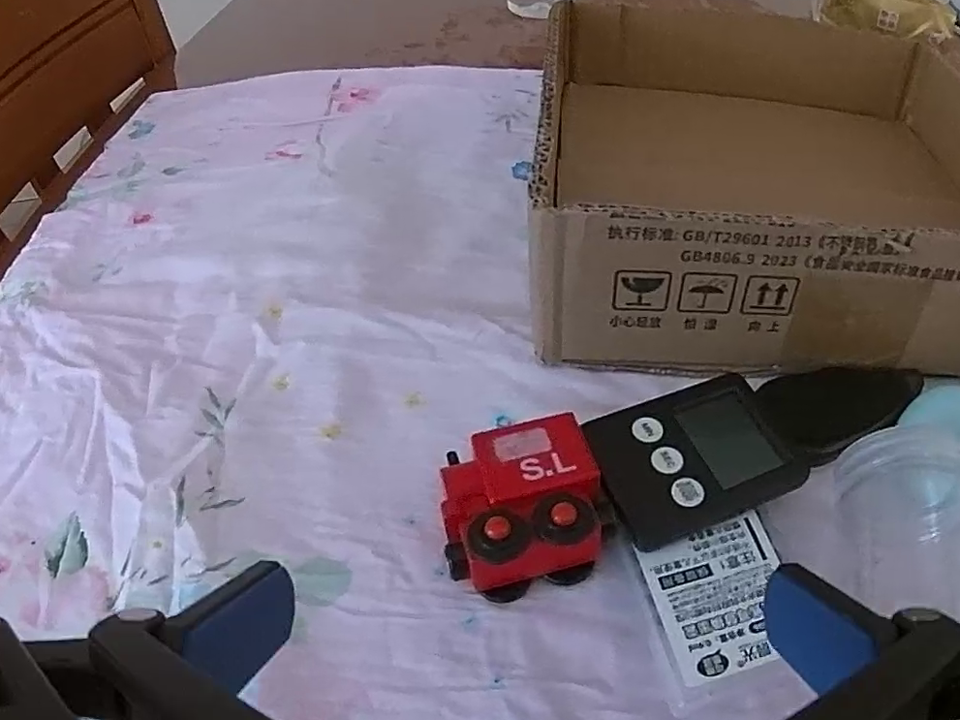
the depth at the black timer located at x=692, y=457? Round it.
Approx. 24 cm
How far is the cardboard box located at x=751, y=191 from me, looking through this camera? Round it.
Approx. 35 cm
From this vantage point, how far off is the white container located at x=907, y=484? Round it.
Approx. 20 cm
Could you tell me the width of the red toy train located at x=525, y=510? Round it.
Approx. 5 cm
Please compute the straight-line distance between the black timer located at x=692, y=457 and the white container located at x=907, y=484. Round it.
Approx. 7 cm
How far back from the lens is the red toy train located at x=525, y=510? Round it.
Approx. 22 cm
